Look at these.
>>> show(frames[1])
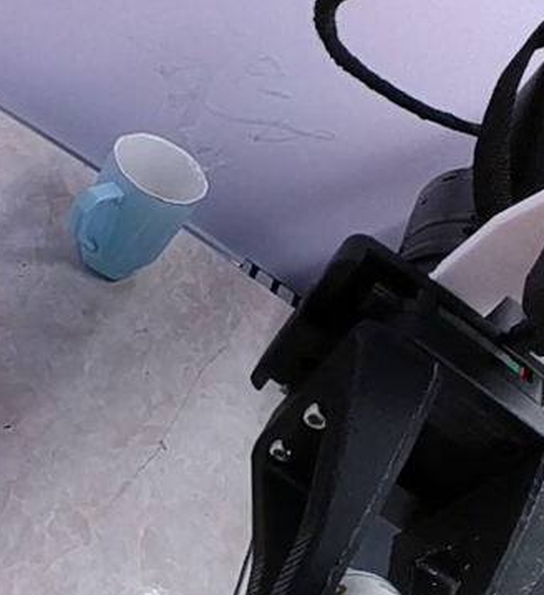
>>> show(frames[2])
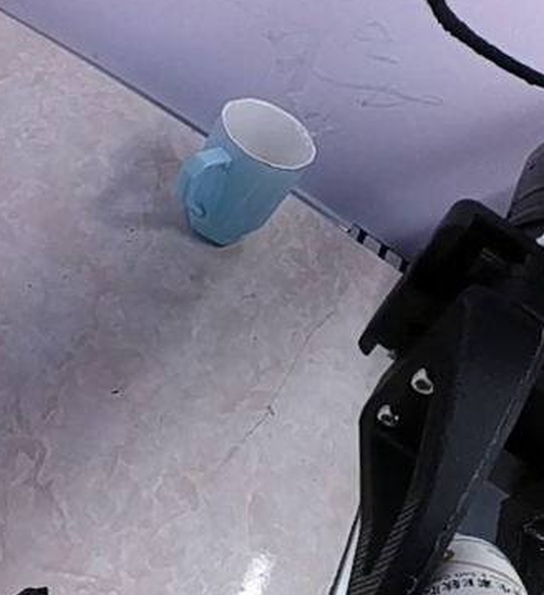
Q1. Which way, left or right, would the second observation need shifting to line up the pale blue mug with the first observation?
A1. left

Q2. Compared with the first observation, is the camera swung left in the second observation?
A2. yes

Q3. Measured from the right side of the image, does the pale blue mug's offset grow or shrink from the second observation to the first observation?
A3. grow

